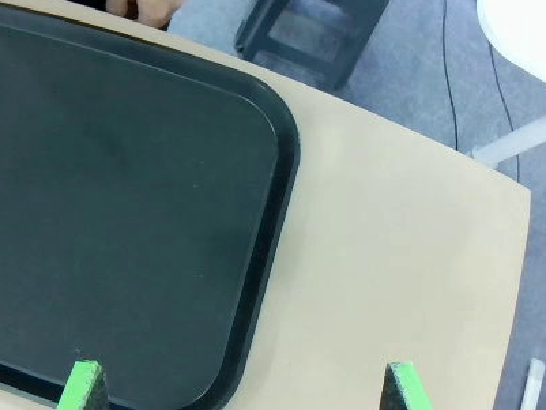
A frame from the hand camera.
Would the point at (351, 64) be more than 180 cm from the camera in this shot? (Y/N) N
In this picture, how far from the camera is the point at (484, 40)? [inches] 61.9 in
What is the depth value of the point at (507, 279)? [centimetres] 40.6 cm
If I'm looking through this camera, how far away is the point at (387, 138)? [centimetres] 40.2 cm
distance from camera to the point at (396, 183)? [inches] 15.6 in
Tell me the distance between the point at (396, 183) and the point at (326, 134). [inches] 2.8 in
